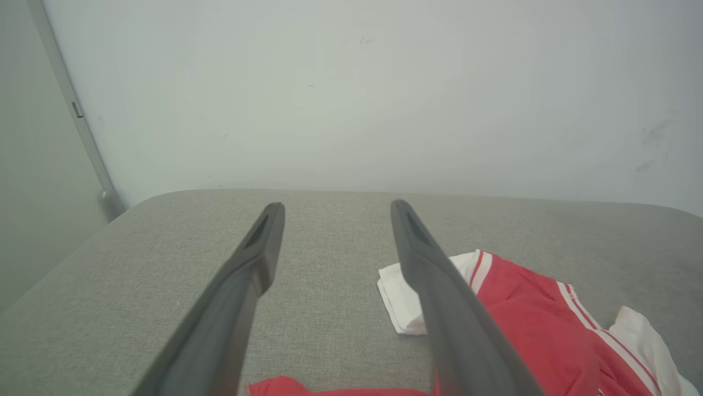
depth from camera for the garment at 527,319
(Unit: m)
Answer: 0.208 meters, roughly.
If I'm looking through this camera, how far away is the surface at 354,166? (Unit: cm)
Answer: Maybe 66.7 centimeters.
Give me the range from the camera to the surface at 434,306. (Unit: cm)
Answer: 6.7 centimeters.
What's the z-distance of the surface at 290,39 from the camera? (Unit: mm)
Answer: It's 546 millimeters away.
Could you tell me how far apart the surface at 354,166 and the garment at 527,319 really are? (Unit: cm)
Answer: Estimated: 50.3 centimeters.
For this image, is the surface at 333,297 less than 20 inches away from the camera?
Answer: Yes
